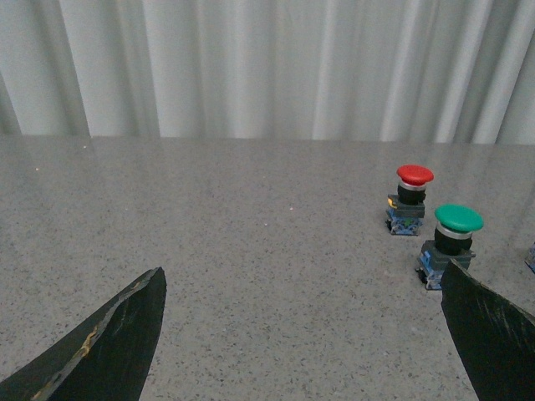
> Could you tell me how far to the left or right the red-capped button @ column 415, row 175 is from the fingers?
right: 15.0 centimeters
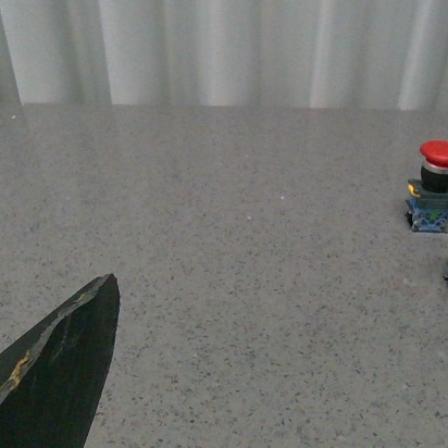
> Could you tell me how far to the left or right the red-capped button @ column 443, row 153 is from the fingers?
right: 15.0 centimeters
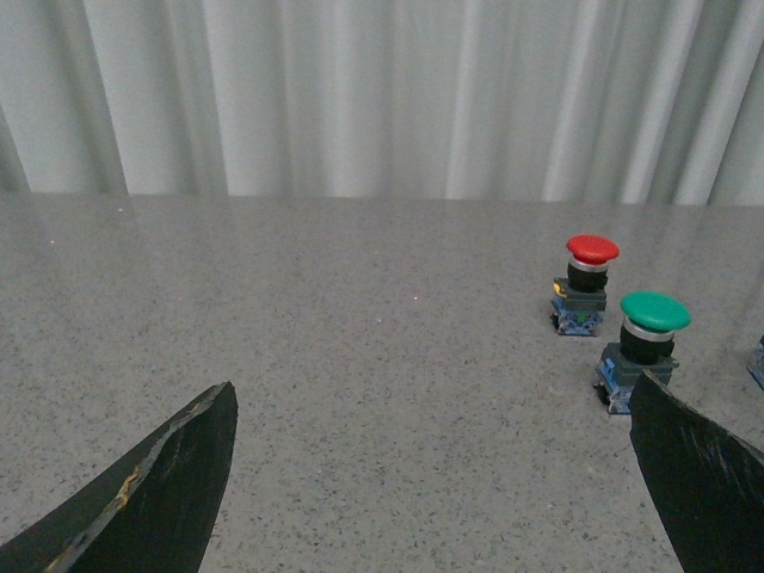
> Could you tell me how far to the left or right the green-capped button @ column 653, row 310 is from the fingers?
right: 15.6 centimeters
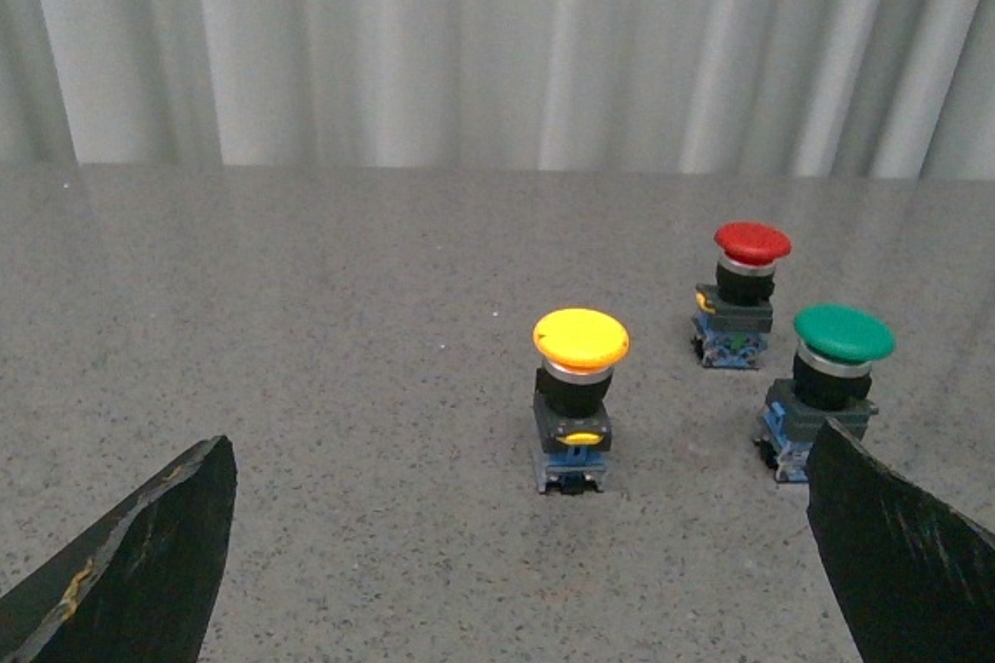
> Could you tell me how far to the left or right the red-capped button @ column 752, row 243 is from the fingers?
right: 15.0 centimeters
